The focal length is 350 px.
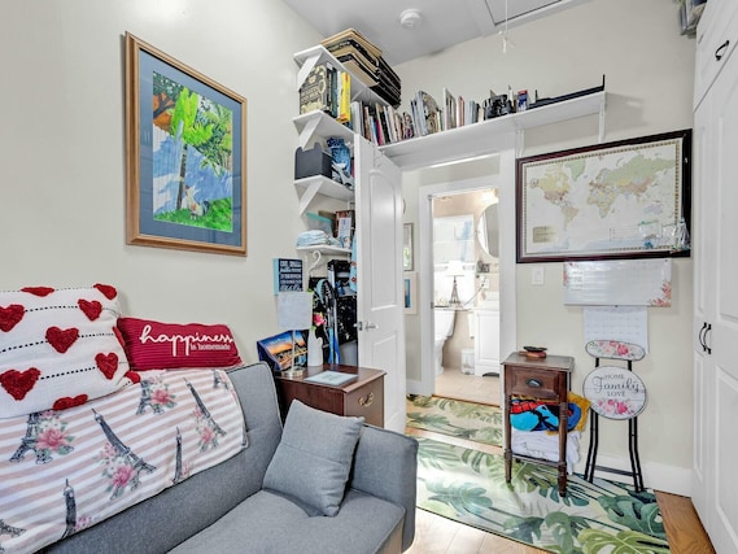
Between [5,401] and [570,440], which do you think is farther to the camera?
[570,440]

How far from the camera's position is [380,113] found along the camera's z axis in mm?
2573

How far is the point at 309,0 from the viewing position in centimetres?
215

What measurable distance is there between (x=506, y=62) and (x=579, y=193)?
1.07 metres

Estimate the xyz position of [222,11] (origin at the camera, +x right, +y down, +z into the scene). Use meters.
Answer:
(-0.73, -1.32, 1.72)

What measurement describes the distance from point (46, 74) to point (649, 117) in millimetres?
2825

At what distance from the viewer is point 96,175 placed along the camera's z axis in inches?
49.2

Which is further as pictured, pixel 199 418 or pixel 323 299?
pixel 323 299

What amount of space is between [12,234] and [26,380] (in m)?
0.48

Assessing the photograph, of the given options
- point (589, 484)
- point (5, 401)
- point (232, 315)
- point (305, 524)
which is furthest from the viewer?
point (589, 484)

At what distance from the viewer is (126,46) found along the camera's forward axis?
133 centimetres

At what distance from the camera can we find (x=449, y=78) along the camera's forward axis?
269 centimetres

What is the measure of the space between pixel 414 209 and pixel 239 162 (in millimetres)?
2073

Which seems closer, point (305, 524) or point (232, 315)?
point (305, 524)

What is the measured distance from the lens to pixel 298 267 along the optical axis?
215cm

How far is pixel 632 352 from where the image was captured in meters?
2.07

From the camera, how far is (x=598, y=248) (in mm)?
2151

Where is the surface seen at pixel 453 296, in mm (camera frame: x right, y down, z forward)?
(1079, 251, 4549)

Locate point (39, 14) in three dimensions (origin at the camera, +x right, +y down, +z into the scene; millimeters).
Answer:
(-1072, -851, 1113)

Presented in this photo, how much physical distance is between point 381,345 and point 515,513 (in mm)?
1153

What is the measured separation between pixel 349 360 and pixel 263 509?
1.24 meters

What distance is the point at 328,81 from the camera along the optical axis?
7.06 feet

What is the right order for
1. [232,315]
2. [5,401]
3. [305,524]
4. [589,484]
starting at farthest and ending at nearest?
[589,484] > [232,315] > [305,524] > [5,401]
